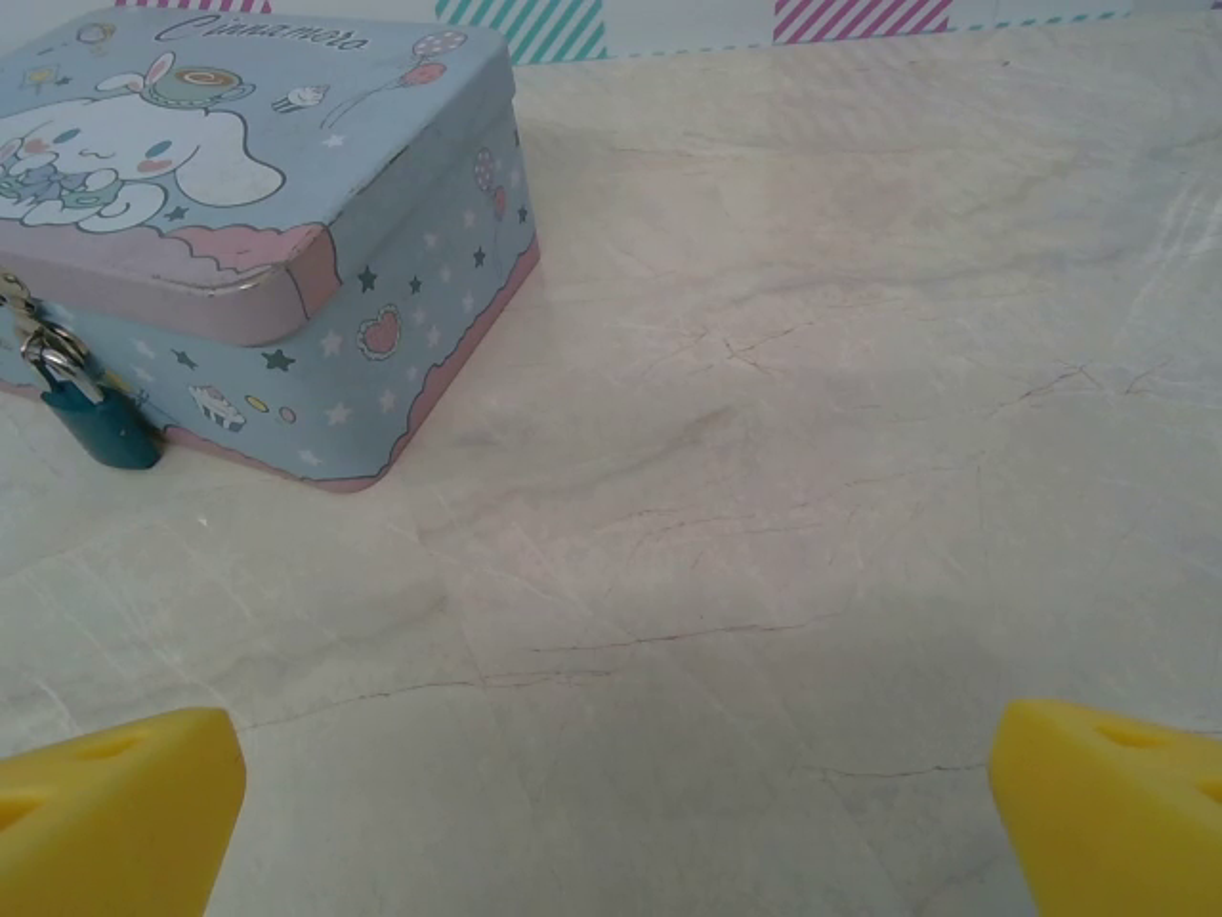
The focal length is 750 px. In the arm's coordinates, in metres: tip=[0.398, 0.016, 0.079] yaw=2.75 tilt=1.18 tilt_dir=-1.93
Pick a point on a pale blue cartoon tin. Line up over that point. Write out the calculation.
Pale blue cartoon tin: at (273, 214)
Spot straight below the gripper: (642, 877)
Error right in the image ≈ -0.075 m
Error up in the image ≈ 0.119 m
Image right, in the arm's axes = (cos(yaw), sin(yaw)) = (cos(2.75), sin(2.75)) = (-0.924, 0.382)
Image up, in the arm's axes = (-sin(yaw), cos(yaw)) = (-0.382, -0.924)
Move = error right × image right + error up × image up = -0.075 × (-0.924, 0.382) + 0.119 × (-0.382, -0.924) = (0.024, -0.139) m
Goal = tip + move = (0.398, 0.016) + (0.024, -0.139) = (0.422, -0.123) m
Distance to move = √(0.024² + (-0.139)²) = 0.141 m
Lined up before the move (within 0.02 m)? 0.141 ≥ 0.02, so no
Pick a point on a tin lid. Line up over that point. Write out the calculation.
Tin lid: at (205, 167)
Spot straight below the gripper: (642, 877)
Error right in the image ≈ -0.101 m
Error up in the image ≈ 0.144 m
Image right, in the arm's axes = (cos(yaw), sin(yaw)) = (cos(2.75), sin(2.75)) = (-0.924, 0.382)
Image up, in the arm's axes = (-sin(yaw), cos(yaw)) = (-0.382, -0.924)
Move = error right × image right + error up × image up = -0.101 × (-0.924, 0.382) + 0.144 × (-0.382, -0.924) = (0.038, -0.172) m
Goal = tip + move = (0.398, 0.016) + (0.038, -0.172) = (0.436, -0.156) m
Distance to move = √(0.038² + (-0.172)²) = 0.176 m
Lined up before the move (within 0.02 m)? 0.176 ≥ 0.02, so no
